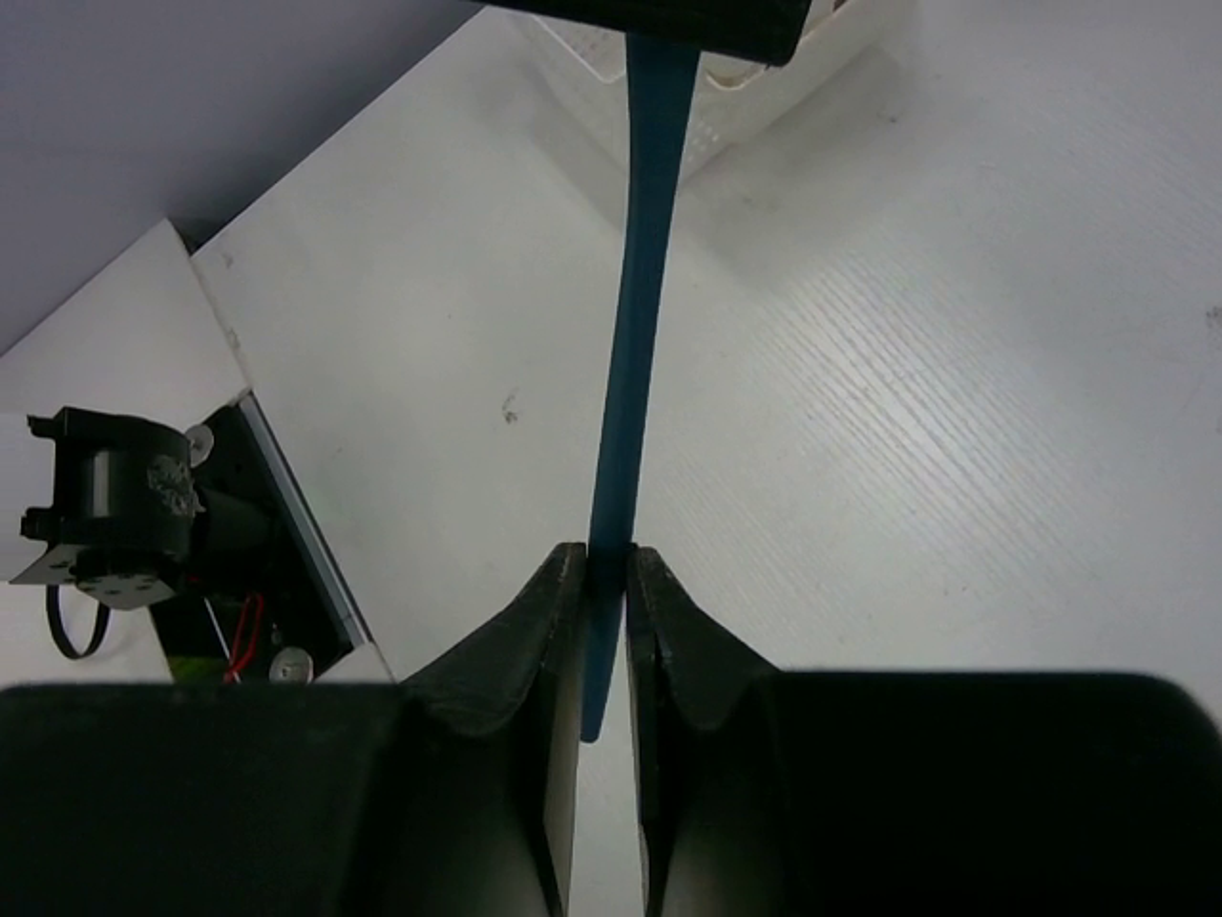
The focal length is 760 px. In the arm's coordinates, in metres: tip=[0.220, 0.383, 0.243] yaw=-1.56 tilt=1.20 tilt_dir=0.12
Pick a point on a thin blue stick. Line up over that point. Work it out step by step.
Thin blue stick: at (659, 65)
Where the gripper would land: (604, 560)
Error right in the image ≈ 0.027 m
Error up in the image ≈ 0.063 m
Image right, in the arm's axes = (cos(yaw), sin(yaw)) = (cos(-1.56), sin(-1.56)) = (0.011, -1.000)
Image up, in the arm's axes = (-sin(yaw), cos(yaw)) = (1.000, 0.011)
Move = error right * image right + error up * image up = 0.027 * (0.011, -1.000) + 0.063 * (1.000, 0.011) = (0.063, -0.026) m
New position = tip + move = (0.220, 0.383) + (0.063, -0.026) = (0.283, 0.357) m
Length of the move = sqrt(0.063^2 + (-0.026)^2) = 0.068 m
Already lined up (within 0.02 m)? 0.068 >= 0.02, so no
